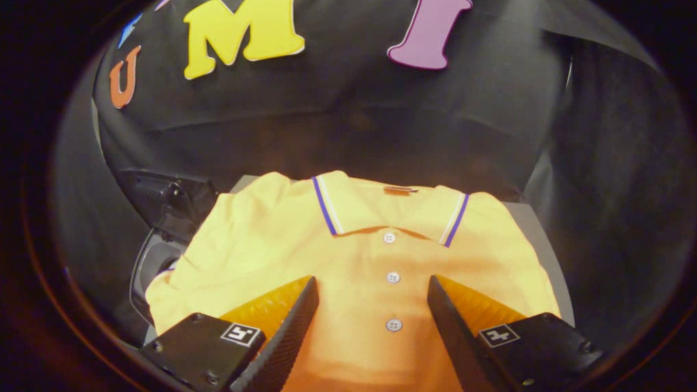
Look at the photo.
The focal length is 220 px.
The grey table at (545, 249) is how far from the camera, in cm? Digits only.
15.8
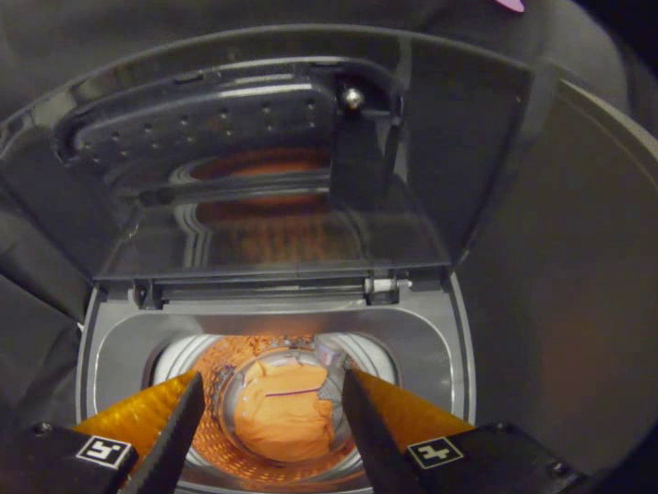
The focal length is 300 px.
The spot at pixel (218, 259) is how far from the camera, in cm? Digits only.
20.3
